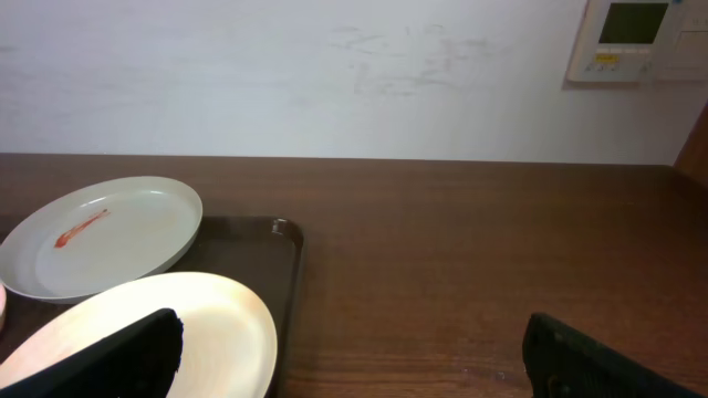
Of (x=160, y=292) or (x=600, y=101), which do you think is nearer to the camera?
(x=160, y=292)

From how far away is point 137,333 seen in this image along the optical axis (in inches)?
3.06

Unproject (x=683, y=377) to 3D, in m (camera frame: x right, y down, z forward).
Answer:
(0.253, 0.137, 0.271)

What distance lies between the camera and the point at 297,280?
13.76 inches

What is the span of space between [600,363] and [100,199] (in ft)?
1.66

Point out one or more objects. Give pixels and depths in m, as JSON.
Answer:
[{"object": "wall panel", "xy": [631, 40], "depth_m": 0.534}, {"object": "cream plate", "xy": [221, 321], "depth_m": 0.305}]

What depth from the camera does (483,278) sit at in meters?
0.37

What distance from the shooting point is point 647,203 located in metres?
0.51

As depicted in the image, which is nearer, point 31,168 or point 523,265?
point 523,265

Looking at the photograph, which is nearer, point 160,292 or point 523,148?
point 160,292

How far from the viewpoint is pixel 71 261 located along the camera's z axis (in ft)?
1.23

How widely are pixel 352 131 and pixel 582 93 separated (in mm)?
380

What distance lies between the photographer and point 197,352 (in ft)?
0.92

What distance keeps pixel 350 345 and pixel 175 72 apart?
49.7 cm

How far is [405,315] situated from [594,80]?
50.8cm

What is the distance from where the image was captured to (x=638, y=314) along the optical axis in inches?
12.80

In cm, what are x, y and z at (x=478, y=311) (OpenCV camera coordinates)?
(11.7, 10.4, 32.7)

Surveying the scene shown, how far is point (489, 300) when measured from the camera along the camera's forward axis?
1.110ft
